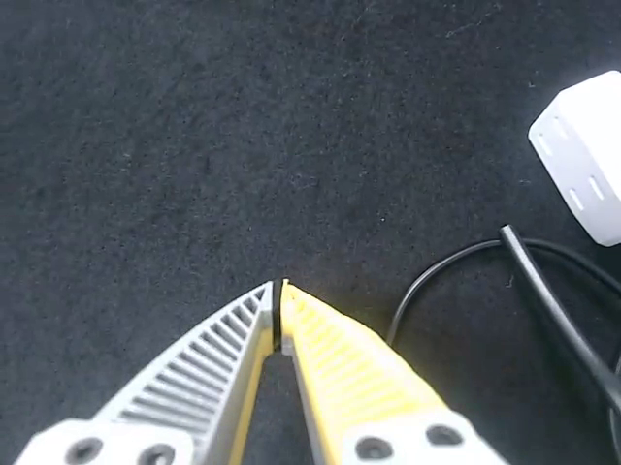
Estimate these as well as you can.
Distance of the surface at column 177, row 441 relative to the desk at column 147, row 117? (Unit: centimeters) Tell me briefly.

~13.4cm

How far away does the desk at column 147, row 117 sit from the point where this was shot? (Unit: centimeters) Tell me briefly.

About 17.3cm from the camera.

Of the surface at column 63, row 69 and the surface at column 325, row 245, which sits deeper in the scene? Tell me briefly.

The surface at column 63, row 69, by depth.

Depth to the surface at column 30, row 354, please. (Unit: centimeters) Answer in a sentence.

The depth is 15.4cm.

